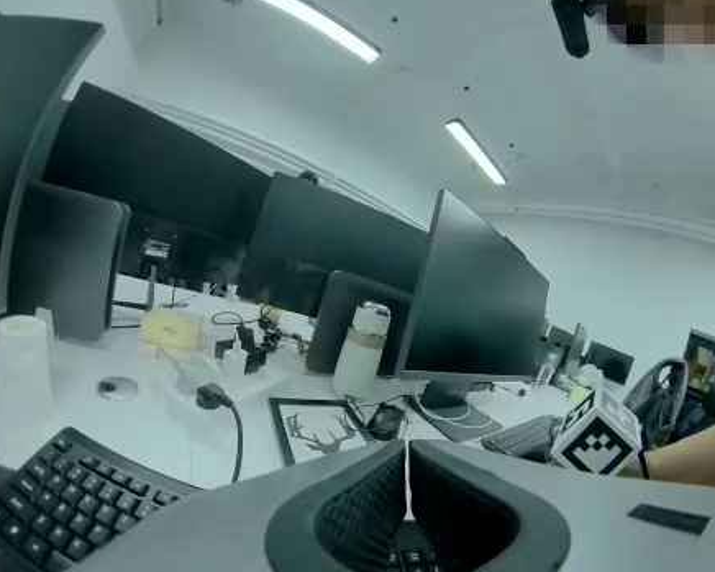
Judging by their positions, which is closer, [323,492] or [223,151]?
[323,492]

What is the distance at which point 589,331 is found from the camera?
2210 mm

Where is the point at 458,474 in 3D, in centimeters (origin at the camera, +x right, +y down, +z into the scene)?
(3.1, 6.2, 6.3)

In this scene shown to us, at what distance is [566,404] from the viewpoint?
32.68 inches

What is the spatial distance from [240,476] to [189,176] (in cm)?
65.9

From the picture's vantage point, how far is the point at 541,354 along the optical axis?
1.174 m

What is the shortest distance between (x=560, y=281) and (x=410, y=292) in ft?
10.368

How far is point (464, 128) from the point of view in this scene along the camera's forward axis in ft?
7.651

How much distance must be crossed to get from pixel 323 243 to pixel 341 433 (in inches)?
20.24

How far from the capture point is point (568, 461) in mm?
142

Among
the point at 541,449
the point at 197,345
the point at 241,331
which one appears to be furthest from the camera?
the point at 241,331

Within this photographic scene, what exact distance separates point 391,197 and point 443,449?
383.5 cm

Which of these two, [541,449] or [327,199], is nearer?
[541,449]

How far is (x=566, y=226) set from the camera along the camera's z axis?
2786mm

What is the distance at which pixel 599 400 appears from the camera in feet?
0.494

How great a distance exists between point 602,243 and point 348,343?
3.765m

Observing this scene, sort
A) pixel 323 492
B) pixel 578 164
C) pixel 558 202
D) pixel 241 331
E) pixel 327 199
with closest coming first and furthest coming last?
pixel 323 492, pixel 241 331, pixel 327 199, pixel 578 164, pixel 558 202

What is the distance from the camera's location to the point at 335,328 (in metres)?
0.545

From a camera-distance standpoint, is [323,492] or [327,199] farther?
[327,199]

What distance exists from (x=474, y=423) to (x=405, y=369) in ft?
1.025

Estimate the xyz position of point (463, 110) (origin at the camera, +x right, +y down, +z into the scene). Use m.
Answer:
(1.205, -2.227, 2.623)

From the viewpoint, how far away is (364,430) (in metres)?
0.374

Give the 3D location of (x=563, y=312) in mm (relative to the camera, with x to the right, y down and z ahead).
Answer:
(2656, 273, 2542)
